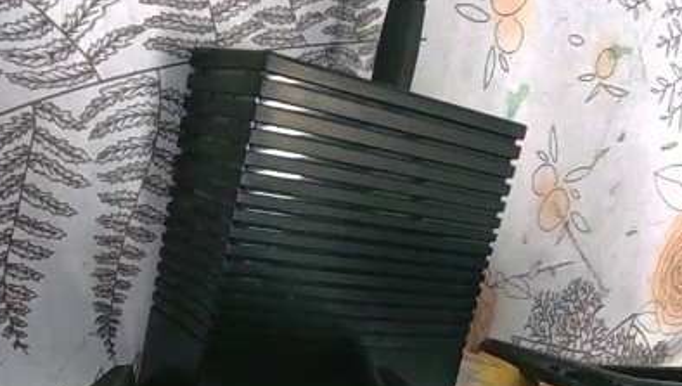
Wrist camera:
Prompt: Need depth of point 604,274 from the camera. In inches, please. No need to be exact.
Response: 9 in

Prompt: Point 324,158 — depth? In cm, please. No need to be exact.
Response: 13 cm

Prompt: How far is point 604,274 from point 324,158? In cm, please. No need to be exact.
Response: 13 cm

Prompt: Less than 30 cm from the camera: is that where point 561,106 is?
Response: Yes

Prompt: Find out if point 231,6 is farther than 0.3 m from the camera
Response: No

